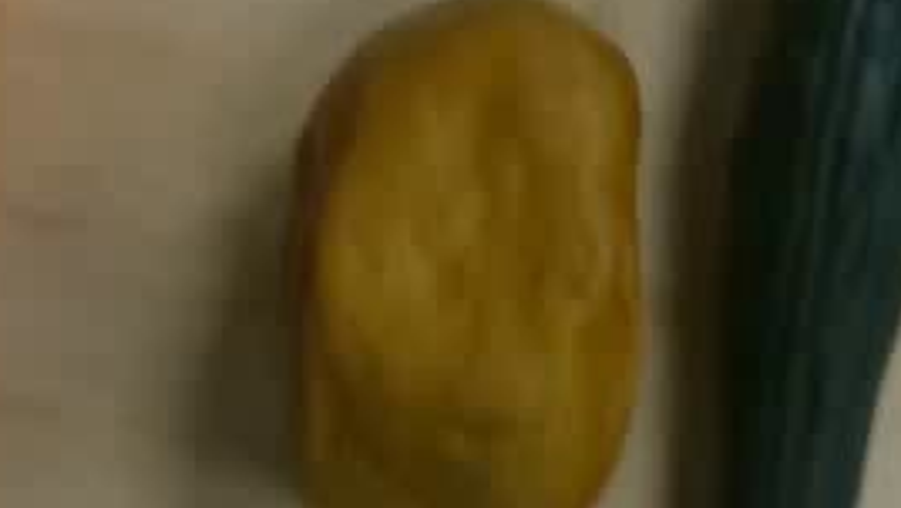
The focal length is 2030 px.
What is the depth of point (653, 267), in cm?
36.6
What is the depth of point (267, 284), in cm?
37.1
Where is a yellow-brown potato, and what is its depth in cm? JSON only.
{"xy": [472, 149], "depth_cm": 31.3}
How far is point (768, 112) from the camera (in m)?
0.344
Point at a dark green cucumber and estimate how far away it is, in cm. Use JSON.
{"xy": [845, 149], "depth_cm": 32.8}
